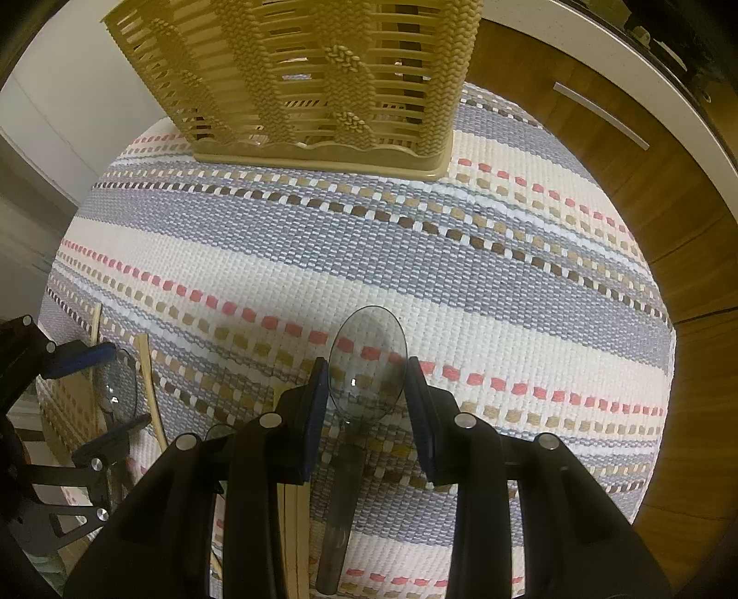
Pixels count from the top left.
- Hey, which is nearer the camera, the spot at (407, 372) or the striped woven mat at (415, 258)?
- the spot at (407, 372)
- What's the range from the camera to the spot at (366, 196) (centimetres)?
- about 14.7 cm
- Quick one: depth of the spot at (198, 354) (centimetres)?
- about 13.1 cm
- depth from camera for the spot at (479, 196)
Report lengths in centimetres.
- about 14.4 cm
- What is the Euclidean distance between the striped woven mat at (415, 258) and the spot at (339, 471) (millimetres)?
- about 110 mm
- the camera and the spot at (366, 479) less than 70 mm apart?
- no
